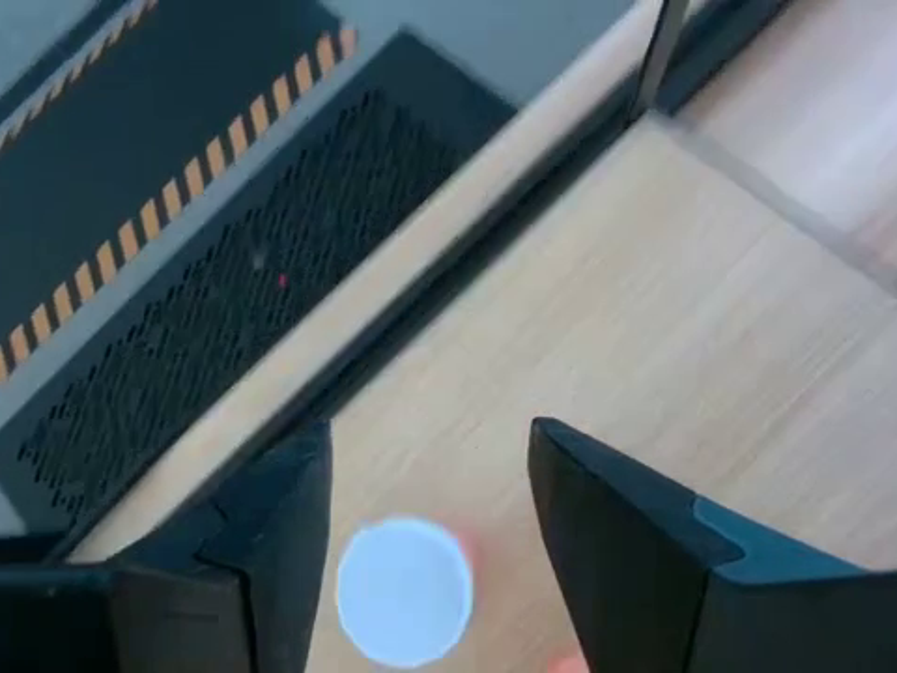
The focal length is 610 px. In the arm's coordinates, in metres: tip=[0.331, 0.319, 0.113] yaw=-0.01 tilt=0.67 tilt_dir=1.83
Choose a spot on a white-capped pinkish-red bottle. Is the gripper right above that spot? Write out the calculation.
White-capped pinkish-red bottle: pixel (406, 589)
Going straight down, the gripper lands at: (461, 477)
Offset right in the image ~ -0.007 m
Offset up in the image ~ -0.025 m
Image right, in the arm's axes = (cos(yaw), sin(yaw)) = (cos(-0.01), sin(-0.01)) = (1.000, -0.010)
Image up, in the arm's axes = (-sin(yaw), cos(yaw)) = (0.010, 1.000)
Move = offset right * image right + offset up * image up = -0.007 * (1.000, -0.010) + (-0.025) * (0.010, 1.000) = (-0.007, -0.025) m
Target = tip + move = (0.331, 0.319) + (-0.007, -0.025) = (0.324, 0.294) m
Distance to move = sqrt((-0.007)**2 + (-0.025)**2) = 0.026 m
Lined up (within 0.02 m)? 0.026 >= 0.02, so no
